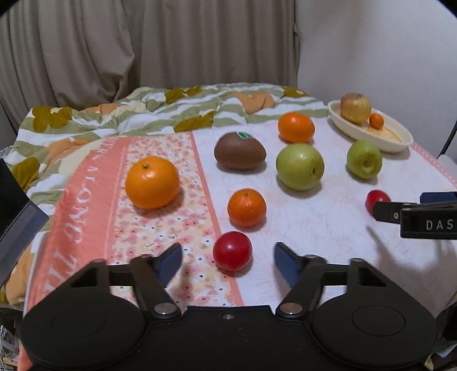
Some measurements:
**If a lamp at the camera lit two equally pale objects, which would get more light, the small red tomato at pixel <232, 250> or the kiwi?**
The small red tomato

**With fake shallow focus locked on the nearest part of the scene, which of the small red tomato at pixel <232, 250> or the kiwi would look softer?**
The kiwi

